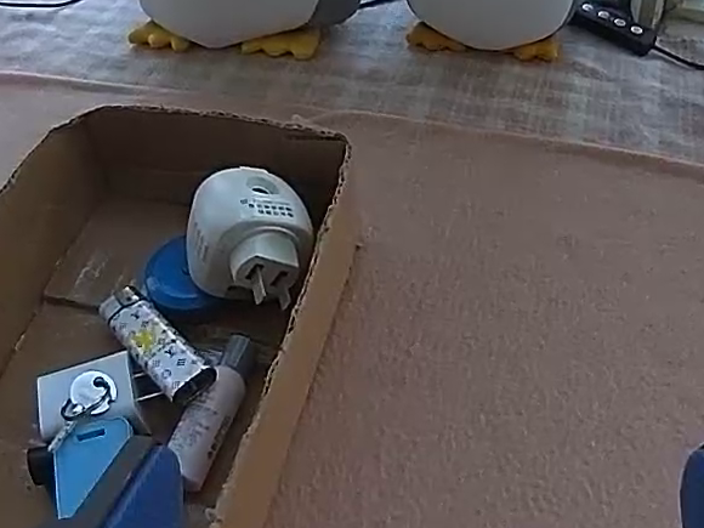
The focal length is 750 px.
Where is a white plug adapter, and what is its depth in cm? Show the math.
Position in the image: (249, 233)
Endpoints: (185, 227), (313, 240)
Apparent span = sqrt((313 - 185)^2 + (240 - 227)^2) = 129 px
Actual span ≈ 5.7 cm
Depth = focal length * actual span / apparent span = 750 * 5.7 / 129 = 33.1 cm
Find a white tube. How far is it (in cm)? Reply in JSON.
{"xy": [204, 427], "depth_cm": 28.7}
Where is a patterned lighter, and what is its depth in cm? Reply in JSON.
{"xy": [158, 347], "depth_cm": 30.6}
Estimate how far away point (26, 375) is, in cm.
32.3
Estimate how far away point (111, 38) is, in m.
0.535
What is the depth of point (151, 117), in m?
0.364
